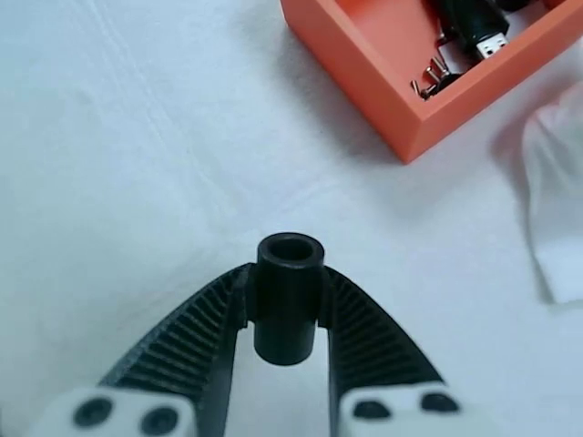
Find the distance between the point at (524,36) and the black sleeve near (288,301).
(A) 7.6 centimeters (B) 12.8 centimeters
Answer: (B) 12.8 centimeters
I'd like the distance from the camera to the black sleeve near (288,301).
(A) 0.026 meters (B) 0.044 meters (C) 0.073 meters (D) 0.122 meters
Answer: (D) 0.122 meters
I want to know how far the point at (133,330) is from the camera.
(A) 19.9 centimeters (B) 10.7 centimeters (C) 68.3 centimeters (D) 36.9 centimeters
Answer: (A) 19.9 centimeters
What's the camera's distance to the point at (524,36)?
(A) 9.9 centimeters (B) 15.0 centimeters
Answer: (B) 15.0 centimeters
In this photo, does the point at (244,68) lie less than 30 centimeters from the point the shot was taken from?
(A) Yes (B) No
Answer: (A) Yes
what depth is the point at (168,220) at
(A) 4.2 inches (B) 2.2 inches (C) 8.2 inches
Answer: (C) 8.2 inches
